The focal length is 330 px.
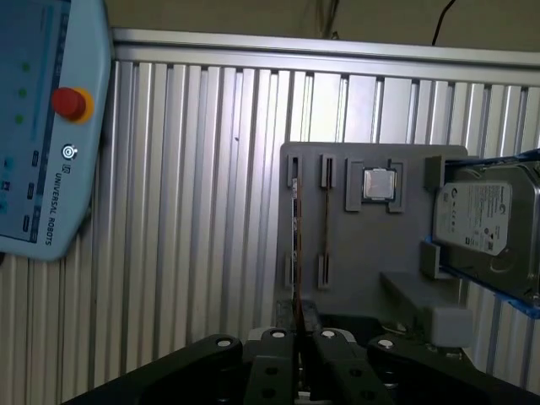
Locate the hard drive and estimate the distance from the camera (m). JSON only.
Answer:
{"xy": [482, 214], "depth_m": 0.278}

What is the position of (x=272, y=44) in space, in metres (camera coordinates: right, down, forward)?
(0.002, -0.180, 0.369)

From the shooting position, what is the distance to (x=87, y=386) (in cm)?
40.8

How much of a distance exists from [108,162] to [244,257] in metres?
0.192

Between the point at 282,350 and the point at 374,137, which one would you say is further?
the point at 374,137

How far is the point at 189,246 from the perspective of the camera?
15.25 inches

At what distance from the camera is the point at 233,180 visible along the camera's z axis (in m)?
0.381

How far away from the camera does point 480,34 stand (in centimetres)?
41.1

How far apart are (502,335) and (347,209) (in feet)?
0.774

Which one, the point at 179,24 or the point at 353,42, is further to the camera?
the point at 179,24

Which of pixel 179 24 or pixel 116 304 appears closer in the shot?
pixel 116 304

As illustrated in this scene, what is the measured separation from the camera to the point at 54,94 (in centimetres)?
32.3

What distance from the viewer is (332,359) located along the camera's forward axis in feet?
0.323

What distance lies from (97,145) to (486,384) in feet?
1.231

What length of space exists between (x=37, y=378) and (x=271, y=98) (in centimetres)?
44.6

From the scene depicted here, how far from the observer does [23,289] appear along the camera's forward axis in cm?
40.3

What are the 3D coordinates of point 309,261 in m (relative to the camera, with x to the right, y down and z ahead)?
(0.043, 0.062, 0.376)

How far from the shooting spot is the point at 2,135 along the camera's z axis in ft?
1.174
